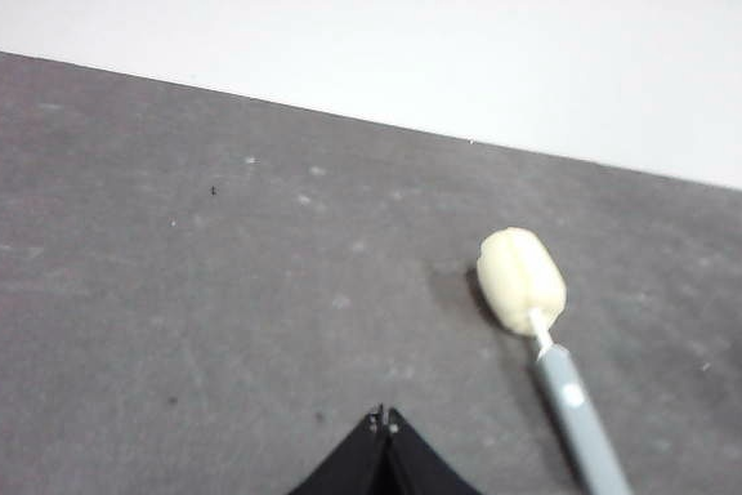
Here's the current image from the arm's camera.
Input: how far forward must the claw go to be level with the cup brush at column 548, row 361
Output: 0.210 meters
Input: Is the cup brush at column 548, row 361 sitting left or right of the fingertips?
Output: right
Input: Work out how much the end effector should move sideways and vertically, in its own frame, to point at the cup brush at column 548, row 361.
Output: right: 0.101 meters / down: 0.083 meters
